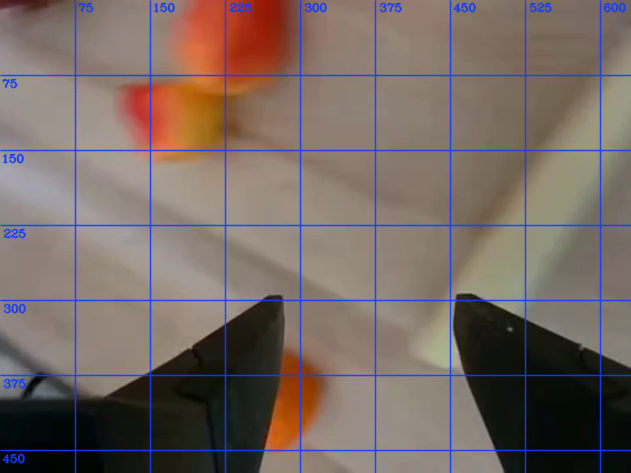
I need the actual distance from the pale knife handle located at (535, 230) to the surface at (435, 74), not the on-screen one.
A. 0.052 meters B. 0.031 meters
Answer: A.
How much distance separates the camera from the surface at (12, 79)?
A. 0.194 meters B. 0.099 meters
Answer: A.
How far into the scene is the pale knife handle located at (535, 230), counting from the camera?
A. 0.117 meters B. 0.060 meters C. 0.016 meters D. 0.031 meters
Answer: A.
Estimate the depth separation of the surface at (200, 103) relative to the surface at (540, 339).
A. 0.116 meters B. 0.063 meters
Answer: B.
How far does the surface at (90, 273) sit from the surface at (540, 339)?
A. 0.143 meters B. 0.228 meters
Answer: B.
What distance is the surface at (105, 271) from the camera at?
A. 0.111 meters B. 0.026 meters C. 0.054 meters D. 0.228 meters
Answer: D.
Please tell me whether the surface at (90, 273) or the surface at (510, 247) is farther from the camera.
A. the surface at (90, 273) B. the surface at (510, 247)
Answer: A.
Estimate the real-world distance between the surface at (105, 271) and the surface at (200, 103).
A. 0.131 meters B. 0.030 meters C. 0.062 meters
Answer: A.
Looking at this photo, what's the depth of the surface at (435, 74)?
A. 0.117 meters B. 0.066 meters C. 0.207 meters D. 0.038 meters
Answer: A.
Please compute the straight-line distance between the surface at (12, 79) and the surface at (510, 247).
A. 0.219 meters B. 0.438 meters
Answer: A.
